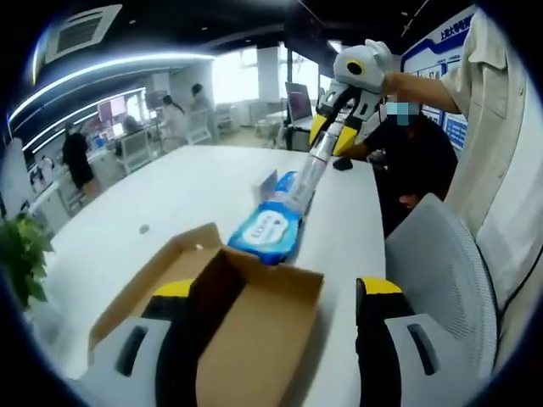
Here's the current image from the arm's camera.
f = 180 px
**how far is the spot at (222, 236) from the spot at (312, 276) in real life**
25.0 centimetres

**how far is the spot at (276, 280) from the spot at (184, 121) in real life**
327.7 centimetres

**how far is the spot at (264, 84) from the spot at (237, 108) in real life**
103.3 centimetres

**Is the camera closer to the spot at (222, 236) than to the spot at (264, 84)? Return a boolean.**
true

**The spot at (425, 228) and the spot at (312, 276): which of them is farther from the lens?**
the spot at (425, 228)

